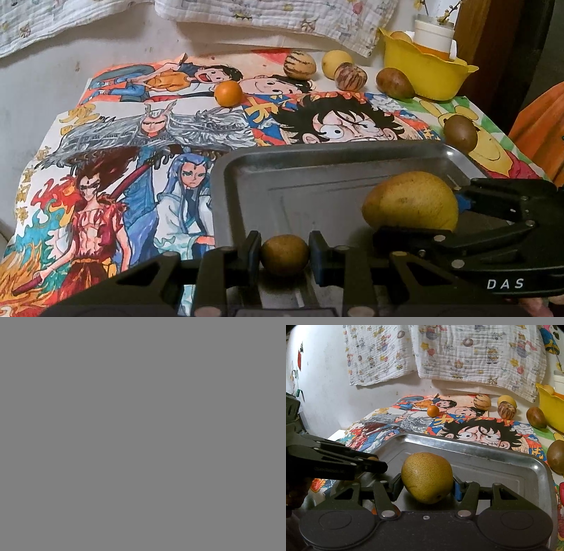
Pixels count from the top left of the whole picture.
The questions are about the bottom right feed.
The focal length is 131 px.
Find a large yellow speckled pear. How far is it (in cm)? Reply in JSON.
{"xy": [427, 477], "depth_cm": 11.0}
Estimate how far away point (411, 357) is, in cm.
43.7
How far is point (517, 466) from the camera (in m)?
0.17
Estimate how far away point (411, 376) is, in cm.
50.7
